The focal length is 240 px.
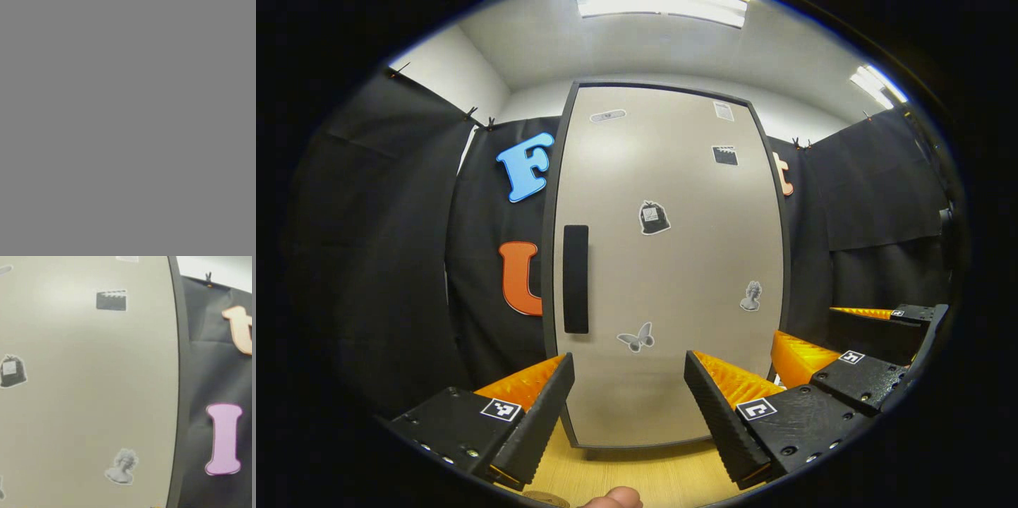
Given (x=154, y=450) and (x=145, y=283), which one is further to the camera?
(x=145, y=283)

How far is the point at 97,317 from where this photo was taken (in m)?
0.323

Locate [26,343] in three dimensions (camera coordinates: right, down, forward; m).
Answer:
(-0.134, -0.065, 0.304)

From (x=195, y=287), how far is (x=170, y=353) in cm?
84.8

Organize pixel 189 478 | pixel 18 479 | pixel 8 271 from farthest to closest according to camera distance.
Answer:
pixel 189 478 → pixel 8 271 → pixel 18 479

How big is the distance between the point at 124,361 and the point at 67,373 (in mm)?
77

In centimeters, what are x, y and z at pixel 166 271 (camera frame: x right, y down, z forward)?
(7.5, -21.4, 35.8)

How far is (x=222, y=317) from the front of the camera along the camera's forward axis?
3.100ft

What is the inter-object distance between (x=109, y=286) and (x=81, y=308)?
63mm

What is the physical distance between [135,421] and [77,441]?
80 millimetres

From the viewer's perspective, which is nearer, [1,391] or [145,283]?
[1,391]

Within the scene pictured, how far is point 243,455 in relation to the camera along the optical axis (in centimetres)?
84.2

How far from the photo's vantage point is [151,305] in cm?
33.5

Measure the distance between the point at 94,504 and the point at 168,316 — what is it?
1.031 feet

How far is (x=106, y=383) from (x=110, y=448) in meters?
0.095

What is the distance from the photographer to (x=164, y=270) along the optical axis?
1.177ft

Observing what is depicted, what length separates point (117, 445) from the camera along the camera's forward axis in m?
0.287

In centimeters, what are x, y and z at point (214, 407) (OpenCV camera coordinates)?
(34.4, 10.1, 86.5)

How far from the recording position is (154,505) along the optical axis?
274 millimetres

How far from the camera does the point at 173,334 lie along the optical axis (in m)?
0.326

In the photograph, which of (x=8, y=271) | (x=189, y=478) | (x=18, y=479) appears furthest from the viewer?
(x=189, y=478)

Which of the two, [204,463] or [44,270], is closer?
[44,270]

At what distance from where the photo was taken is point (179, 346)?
32.0 cm
